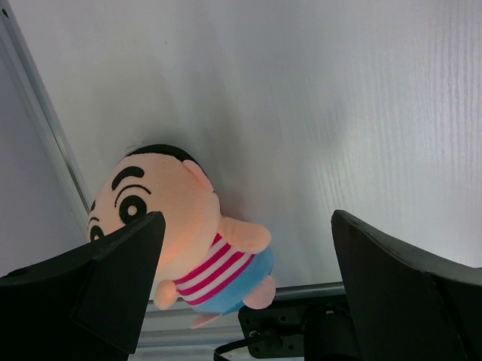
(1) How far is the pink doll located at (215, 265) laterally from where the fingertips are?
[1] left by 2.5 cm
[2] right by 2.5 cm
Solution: 1
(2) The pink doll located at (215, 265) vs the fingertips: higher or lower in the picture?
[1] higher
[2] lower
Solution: 2
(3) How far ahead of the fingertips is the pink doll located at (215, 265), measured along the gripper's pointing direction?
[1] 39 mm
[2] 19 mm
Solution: 2
